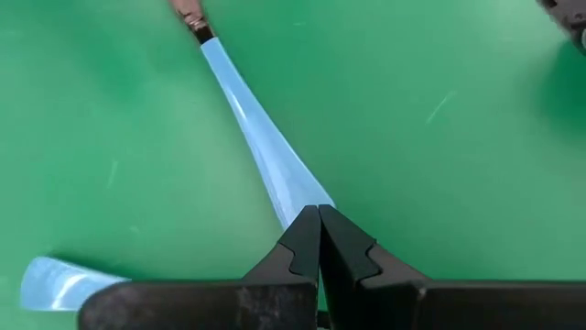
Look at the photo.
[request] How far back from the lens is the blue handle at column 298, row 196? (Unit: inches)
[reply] Its depth is about 4.5 inches.
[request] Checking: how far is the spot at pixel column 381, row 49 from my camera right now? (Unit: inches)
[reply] I'd estimate 5.0 inches.
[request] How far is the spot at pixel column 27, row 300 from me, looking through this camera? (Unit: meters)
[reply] It's roughly 0.118 meters from the lens.
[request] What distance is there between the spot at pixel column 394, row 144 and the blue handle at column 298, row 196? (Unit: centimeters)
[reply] Approximately 4.4 centimeters.
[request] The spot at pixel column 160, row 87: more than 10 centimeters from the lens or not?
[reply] Yes
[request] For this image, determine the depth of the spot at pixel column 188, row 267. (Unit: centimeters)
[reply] I'd estimate 11.7 centimeters.
